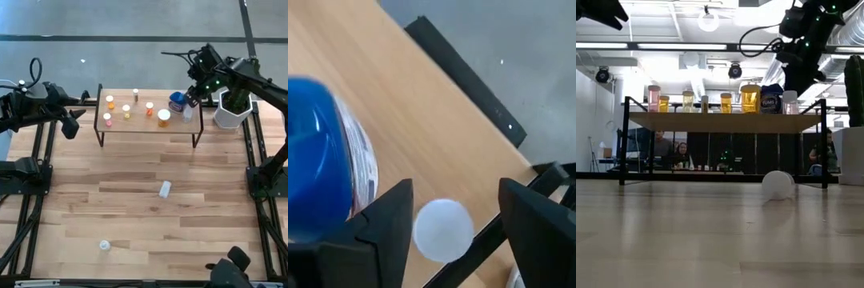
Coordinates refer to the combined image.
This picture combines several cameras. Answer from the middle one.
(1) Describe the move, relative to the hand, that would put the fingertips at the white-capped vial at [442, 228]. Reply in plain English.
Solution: The move is 7mm to the left, 16mm down and 6mm back.
